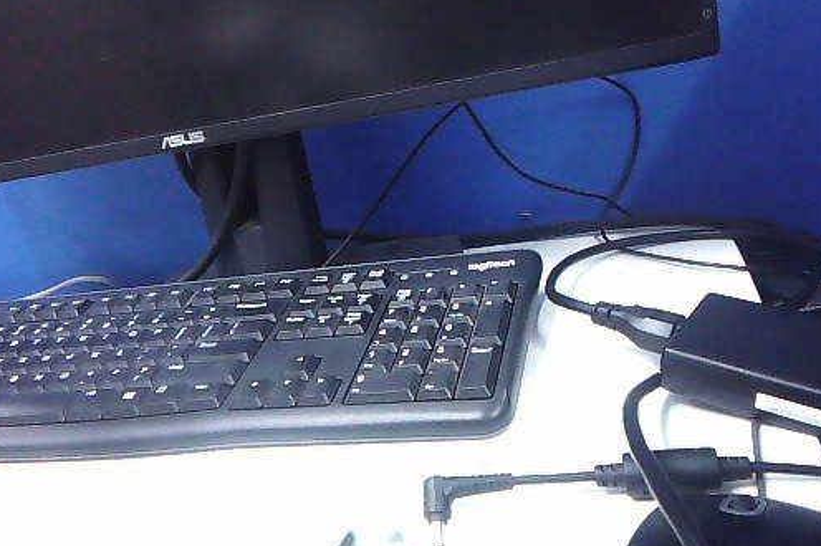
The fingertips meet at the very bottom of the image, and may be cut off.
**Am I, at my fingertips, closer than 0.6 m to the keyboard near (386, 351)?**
Yes

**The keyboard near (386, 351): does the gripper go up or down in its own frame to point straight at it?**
Down

